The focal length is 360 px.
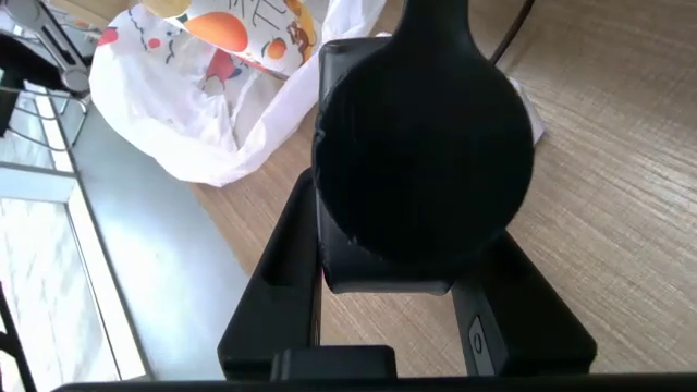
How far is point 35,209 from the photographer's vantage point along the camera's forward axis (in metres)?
2.668

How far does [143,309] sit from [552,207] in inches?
80.58

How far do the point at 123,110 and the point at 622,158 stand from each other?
36.1 centimetres

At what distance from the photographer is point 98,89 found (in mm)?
304

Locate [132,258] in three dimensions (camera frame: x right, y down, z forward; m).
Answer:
(-1.188, 0.352, 1.928)

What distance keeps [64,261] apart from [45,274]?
0.253 meters

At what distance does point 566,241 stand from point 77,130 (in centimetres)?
333.4

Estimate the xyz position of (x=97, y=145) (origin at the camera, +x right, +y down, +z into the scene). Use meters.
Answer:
(-1.778, -0.342, 2.483)

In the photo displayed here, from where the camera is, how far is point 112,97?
0.304 meters

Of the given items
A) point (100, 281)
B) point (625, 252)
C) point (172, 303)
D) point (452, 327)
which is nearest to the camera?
point (625, 252)

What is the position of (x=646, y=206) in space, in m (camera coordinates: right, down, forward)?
(0.143, 0.006, 0.172)

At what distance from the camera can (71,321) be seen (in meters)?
2.130

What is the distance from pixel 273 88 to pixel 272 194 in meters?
0.102

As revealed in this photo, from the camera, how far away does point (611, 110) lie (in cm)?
18.8

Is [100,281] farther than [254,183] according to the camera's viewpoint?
Yes

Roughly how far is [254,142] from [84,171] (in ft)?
9.655

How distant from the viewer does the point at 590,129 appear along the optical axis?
0.628 ft

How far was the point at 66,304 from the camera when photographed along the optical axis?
219.9cm

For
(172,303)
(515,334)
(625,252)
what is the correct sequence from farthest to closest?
1. (172,303)
2. (625,252)
3. (515,334)

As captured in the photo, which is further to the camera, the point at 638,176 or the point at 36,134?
the point at 36,134

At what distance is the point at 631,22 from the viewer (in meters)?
0.190

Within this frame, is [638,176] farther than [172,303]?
No

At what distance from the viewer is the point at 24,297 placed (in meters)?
2.429
